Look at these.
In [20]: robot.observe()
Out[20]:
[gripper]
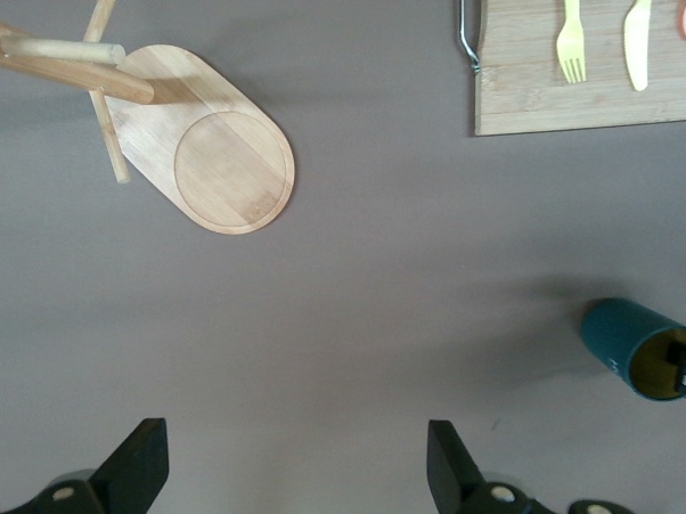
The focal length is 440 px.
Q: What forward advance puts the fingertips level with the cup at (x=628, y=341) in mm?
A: Approx. 286 mm.
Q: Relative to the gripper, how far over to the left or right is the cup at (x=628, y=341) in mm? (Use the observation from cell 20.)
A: Right by 323 mm.
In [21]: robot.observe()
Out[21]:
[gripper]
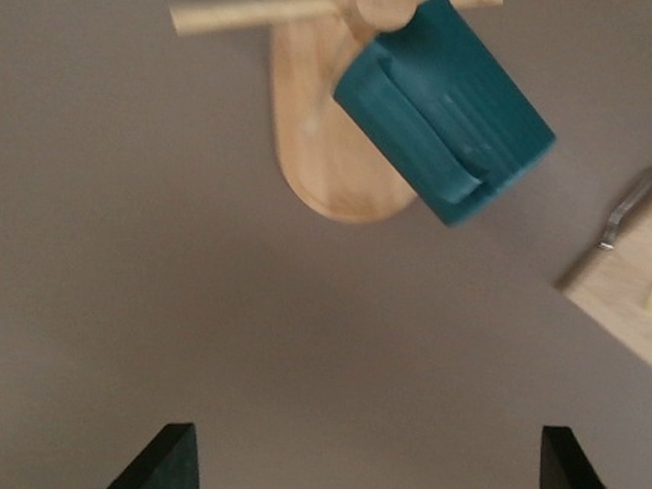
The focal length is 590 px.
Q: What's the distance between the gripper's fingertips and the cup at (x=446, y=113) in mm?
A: Approx. 166 mm.
